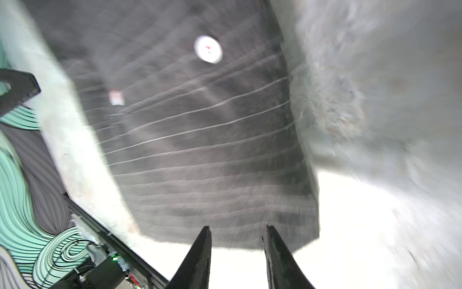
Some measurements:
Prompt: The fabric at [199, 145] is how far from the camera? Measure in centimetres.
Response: About 12.3cm.

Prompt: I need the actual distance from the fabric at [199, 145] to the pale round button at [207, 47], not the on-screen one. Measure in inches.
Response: About 2.4in.

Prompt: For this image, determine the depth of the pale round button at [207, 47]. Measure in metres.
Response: About 0.090m.

